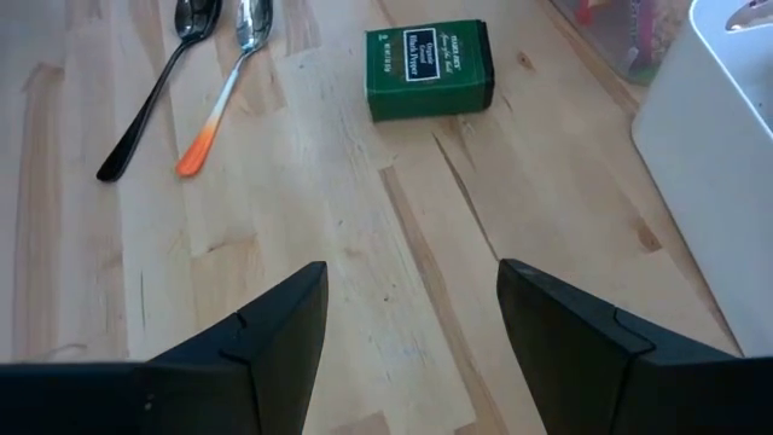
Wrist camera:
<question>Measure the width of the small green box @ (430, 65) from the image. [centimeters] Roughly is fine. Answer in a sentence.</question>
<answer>The breadth of the small green box @ (430, 65) is about 8 cm.</answer>
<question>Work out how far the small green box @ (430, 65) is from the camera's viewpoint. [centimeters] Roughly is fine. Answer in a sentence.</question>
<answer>The camera is separated from the small green box @ (430, 65) by 25 cm.</answer>
